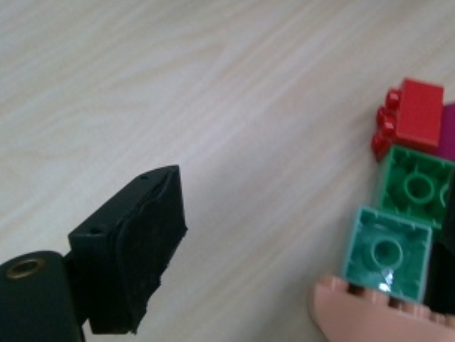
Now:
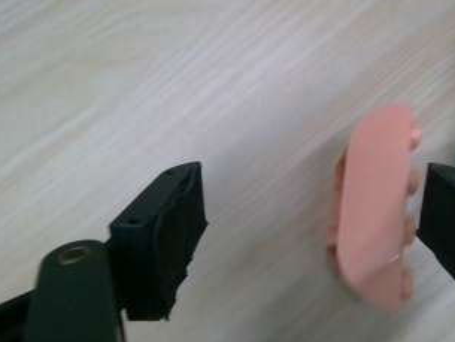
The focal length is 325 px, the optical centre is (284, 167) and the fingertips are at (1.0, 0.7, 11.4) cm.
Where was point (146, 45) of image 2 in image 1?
[85, 139]
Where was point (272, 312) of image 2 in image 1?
out of view
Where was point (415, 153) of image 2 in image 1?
[312, 228]
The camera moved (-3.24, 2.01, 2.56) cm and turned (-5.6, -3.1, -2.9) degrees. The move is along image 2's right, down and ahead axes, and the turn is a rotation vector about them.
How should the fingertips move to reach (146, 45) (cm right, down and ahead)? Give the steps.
Match in image 1: (85, 139)
Lens distortion: small
With the camera's turn undone = (85, 139) rotated by (5.6, 3.1, 2.9) degrees = (108, 99)
Parallax in y = 99 − 45 = 54 px
Pixels from centre = 99 − 167 = -68 px
Depth = (focal length × move down − pixels from centre × move ahead) / parallax = (325 × 2.01 − (-68) × 2.56) / 54 = (653.25 − (-174.08)) / 54 = 827.33 / 54 = 15.3 cm
Right of the camera = (x − centre x) × depth / focal length = (146 − 284) × 15.3 / 325 = -6.5 cm
Down from the camera = (y − centre y) × depth / focal length = (45 − 167) × 15.3 / 325 = -5.7 cm
Offset = (right, down, depth) − fingertips = (-6.5, -5.7, 15.3) − (1.0, 0.7, 11.4) = (-7.5, -6.4, 3.9) cm
Is that point where the fingertips would close? no
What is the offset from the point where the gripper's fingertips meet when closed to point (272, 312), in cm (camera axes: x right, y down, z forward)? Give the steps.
Match in image 1: out of view, so can't triangulate
Estimated depth ≈ 12.1 cm
Right of the camera = (x − centre x) × depth / focal length = (272 − 284) × 12.1 / 325 = -0.4 cm
Down from the camera = (y − centre y) × depth / focal length = (312 − 167) × 12.1 / 325 = 5.4 cm
Offset = (right, down, depth) − fingertips = (-0.4, 5.4, 12.1) − (1.0, 0.7, 11.4) = (-1.4, 4.7, 0.7) cm
Is that point where the fingertips would close? no
